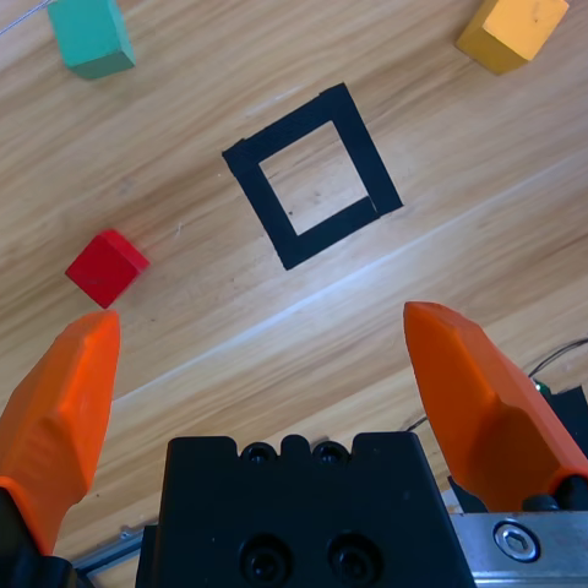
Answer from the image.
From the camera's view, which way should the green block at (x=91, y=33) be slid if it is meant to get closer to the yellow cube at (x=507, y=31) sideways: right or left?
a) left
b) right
b
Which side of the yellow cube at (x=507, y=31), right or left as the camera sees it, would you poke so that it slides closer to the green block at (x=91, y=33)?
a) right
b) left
a
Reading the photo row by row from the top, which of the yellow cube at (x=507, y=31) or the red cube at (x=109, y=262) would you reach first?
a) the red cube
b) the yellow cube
b
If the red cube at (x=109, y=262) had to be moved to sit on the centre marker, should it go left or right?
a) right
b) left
a
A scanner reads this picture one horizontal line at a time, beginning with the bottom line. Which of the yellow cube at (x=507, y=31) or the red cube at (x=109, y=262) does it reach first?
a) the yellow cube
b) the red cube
b
